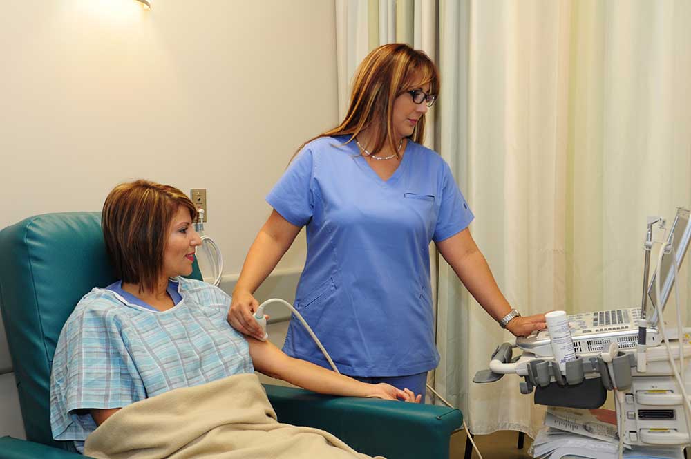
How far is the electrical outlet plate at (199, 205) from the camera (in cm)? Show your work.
Edge pixels: (203, 188), (203, 222)
Physical size ≈ 11.0 cm
Apparent size = 222 - 188 = 34 px
Focal length ≈ 680 px
Distance from the camera = focal length × physical size / apparent size = 680 × 11.0 / 34 = 220.0 cm
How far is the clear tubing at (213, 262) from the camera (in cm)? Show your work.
Edge pixels: (203, 234), (218, 285)
Physical size ≈ 17.2 cm
Apparent size = √((218 - 203)² + (285 - 234)²) = 53 px
Distance from the camera = focal length × physical size / apparent size = 680 × 17.2 / 53 = 220.7 cm
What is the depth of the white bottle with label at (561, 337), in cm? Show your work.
Edge pixels: (553, 311), (565, 371)
Physical size ≈ 12.2 cm
Apparent size = √((565 - 553)² + (371 - 311)²) = 61 px
Distance from the camera = focal length × physical size / apparent size = 680 × 12.2 / 61 = 136.0 cm
